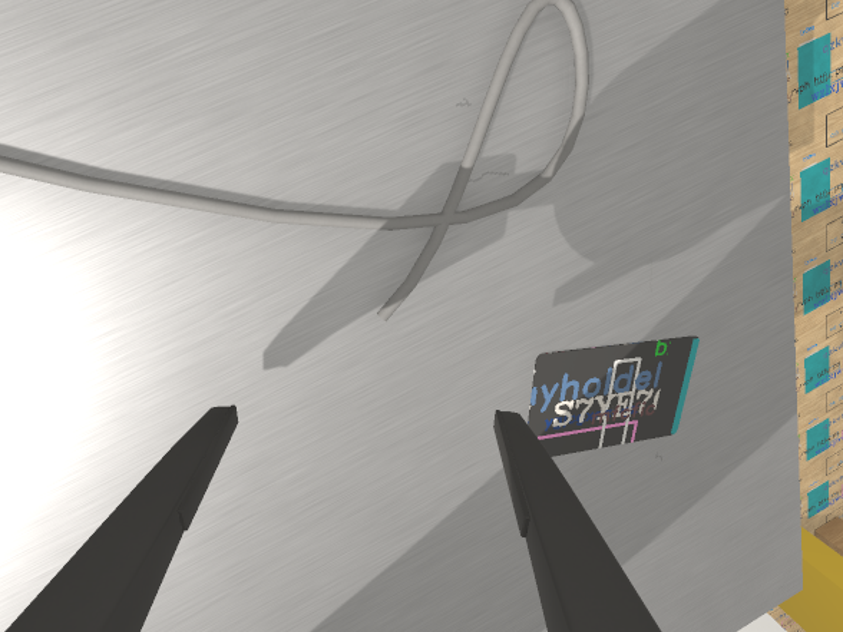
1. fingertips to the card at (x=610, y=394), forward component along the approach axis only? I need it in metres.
The card at (x=610, y=394): 0.057 metres.
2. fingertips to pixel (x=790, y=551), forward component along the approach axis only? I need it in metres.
Pixel (x=790, y=551): 0.090 metres.
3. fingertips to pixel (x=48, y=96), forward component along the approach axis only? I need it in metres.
Pixel (x=48, y=96): 0.014 metres.
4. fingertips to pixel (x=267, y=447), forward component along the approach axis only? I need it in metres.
Pixel (x=267, y=447): 0.016 metres.
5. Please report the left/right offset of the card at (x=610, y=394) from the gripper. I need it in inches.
4.2 inches right, approximately.
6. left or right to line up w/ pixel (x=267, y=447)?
Going by the photo, left.
